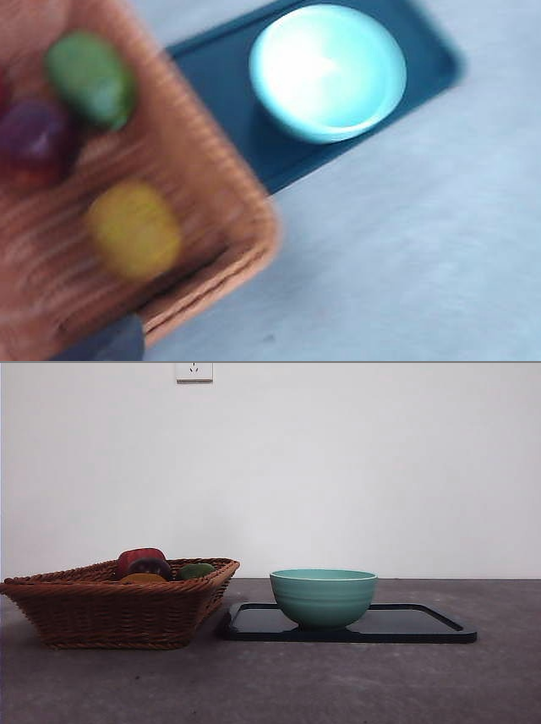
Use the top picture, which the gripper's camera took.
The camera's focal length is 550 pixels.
[request] How far is it from the fingertips to the mint-green bowl at <325, 71>?
(1) 8.7cm
(2) 14.6cm
(3) 41.1cm
(4) 24.5cm
[reply] (3)
